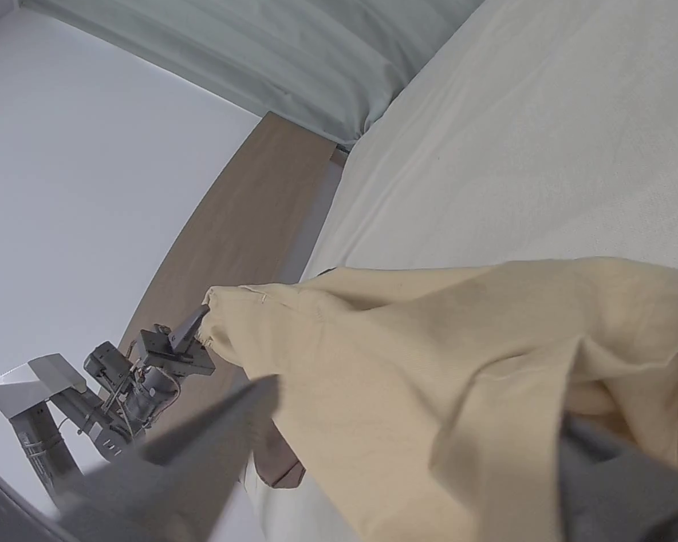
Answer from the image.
Operator: How far back from the lens is point (349, 234)?
a. 438 millimetres
b. 1388 millimetres
c. 780 millimetres
Robot: c
Operator: what depth is point (172, 262) at
a. 687 millimetres
b. 1016 millimetres
c. 2226 millimetres
d. 1504 millimetres
Robot: b
Operator: distance camera point (310, 215)
a. 1822 millimetres
b. 1276 millimetres
Robot: b
Operator: Please give distance of point (531, 150) from point (349, 234).
a. 1324 millimetres
b. 548 millimetres
c. 852 millimetres
Robot: b
Operator: checking depth order, point (389, 68) or point (531, 150) nearer the camera?
a. point (389, 68)
b. point (531, 150)
Robot: b
